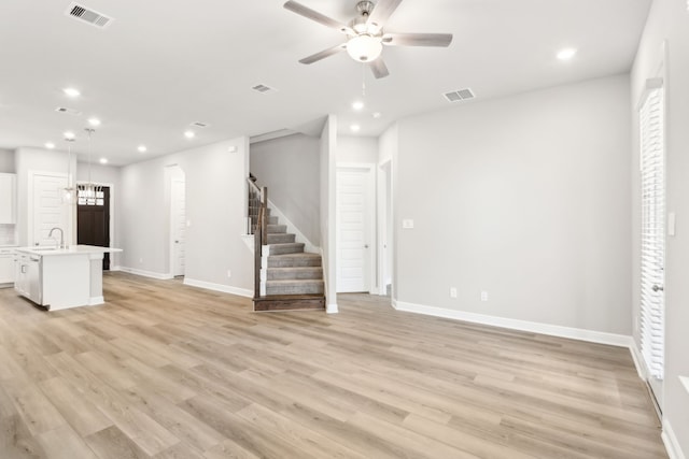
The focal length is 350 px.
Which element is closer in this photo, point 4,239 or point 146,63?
point 146,63

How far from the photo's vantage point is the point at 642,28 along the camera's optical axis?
2.95 meters

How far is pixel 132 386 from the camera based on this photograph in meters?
2.79

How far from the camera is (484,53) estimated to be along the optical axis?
3.38m

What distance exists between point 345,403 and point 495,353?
1820mm

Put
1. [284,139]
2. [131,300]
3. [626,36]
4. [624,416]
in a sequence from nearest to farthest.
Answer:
[624,416]
[626,36]
[131,300]
[284,139]

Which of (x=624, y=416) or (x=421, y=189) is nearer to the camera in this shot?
(x=624, y=416)

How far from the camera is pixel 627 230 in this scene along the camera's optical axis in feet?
12.3

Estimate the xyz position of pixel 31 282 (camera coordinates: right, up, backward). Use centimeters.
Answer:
(-504, -85, -565)

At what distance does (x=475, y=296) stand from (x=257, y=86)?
3.86 m

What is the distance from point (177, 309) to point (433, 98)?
15.9 feet

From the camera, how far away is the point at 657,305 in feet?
8.73

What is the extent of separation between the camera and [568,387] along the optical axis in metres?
2.79

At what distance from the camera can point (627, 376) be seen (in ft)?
9.84

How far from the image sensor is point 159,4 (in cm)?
267

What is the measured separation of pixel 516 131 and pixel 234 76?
346cm

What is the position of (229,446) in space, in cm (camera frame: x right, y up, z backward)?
(-66, -126, -203)

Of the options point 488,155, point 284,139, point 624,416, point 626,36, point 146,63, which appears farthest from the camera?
point 284,139

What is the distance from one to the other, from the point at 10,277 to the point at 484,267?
9.15 m

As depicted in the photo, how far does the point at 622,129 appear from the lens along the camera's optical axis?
12.3ft

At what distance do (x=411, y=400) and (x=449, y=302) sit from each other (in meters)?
2.51

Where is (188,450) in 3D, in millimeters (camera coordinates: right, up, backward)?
(-881, -1256, -1984)

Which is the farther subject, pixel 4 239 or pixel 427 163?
pixel 4 239
